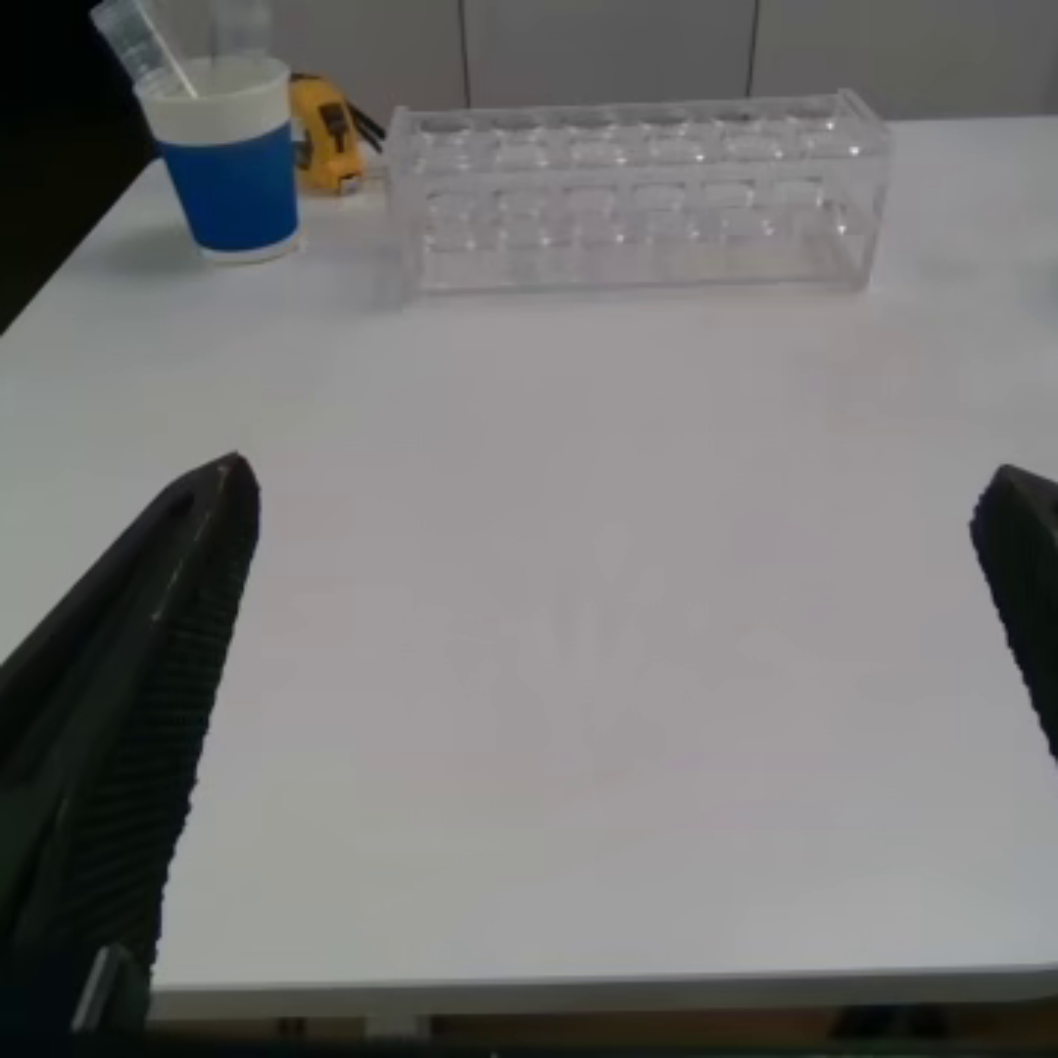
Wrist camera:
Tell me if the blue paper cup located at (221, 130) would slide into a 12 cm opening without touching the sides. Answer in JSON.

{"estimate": true}

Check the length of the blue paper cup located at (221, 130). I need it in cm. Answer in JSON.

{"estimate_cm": 9.9}

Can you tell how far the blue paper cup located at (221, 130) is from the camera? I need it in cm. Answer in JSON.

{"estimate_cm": 47.4}

